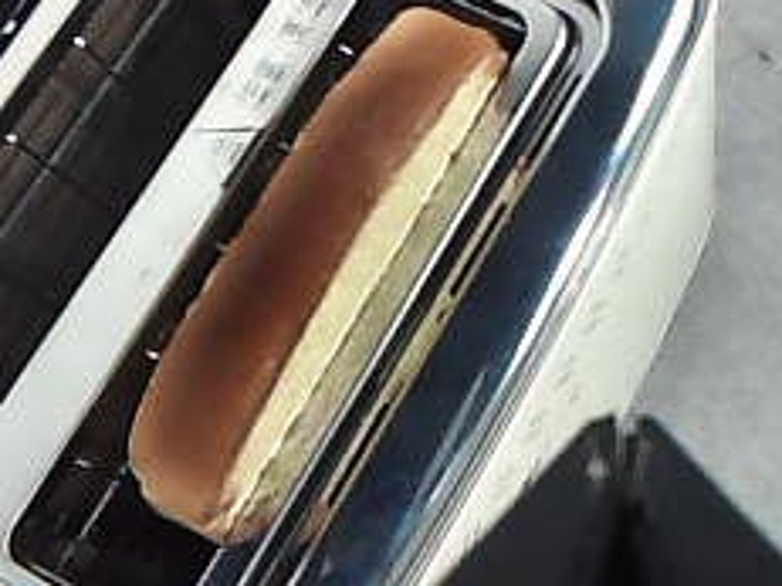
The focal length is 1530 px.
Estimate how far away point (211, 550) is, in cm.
30.3
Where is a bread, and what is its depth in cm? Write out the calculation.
Pixel: (299, 299)
Edge pixels: (173, 520), (457, 23)
Span in the image = √((457 − 173)² + (520 − 23)²) = 572 px
Physical span ≈ 10.6 cm
Depth = focal length × physical span ÷ span in the image = 1530 × 10.6 ÷ 572 = 28.4 cm
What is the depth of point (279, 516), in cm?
28.6
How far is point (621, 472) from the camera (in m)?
0.117
